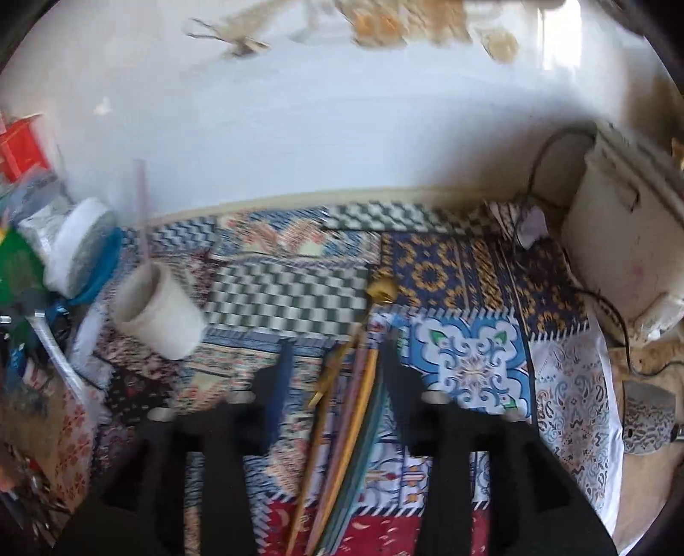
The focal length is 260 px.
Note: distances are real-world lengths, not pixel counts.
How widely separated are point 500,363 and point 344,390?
16.0cm

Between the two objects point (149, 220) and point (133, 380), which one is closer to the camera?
point (133, 380)

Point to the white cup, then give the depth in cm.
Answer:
(158,310), 21.6 cm

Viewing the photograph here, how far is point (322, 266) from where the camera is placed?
326 mm

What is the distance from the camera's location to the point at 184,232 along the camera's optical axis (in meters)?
0.40

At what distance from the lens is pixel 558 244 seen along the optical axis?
22.2 cm

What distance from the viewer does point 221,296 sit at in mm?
320

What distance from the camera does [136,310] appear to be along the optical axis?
245mm

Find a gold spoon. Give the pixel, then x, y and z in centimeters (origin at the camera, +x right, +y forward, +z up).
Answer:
(381, 291), at (5.3, 29.2, -1.0)

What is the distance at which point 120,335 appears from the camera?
0.999 ft

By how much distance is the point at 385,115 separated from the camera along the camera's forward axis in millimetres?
258

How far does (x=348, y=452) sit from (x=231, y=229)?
1.091ft

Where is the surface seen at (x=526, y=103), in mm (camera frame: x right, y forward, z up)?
(234, 199, 218)

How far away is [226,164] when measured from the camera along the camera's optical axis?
1.057 ft

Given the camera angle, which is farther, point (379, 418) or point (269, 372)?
point (379, 418)

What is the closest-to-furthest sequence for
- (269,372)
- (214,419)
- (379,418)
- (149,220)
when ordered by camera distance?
(214,419)
(269,372)
(379,418)
(149,220)

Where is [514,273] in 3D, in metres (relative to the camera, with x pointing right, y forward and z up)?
(0.229, 0.281, 0.011)

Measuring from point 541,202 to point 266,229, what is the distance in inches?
16.36

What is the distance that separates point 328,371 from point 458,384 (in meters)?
0.13
